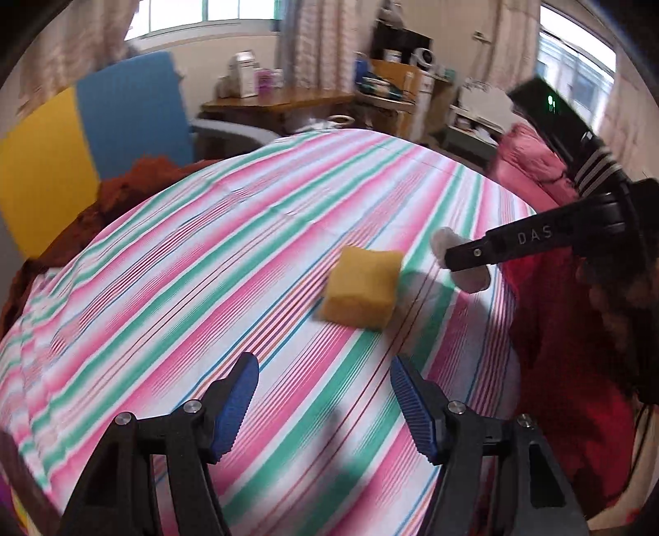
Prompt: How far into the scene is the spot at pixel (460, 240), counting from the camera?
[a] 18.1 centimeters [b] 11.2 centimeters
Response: a

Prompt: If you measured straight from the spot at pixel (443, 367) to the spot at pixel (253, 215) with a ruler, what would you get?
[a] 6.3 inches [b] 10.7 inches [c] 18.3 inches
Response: b

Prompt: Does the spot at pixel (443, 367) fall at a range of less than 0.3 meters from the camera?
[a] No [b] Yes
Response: b

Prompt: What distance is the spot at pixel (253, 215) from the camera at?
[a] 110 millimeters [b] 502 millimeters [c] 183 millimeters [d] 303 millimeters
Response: d

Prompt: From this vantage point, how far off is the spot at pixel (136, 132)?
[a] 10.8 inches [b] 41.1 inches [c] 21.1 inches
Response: c

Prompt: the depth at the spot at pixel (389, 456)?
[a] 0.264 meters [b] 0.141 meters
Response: b

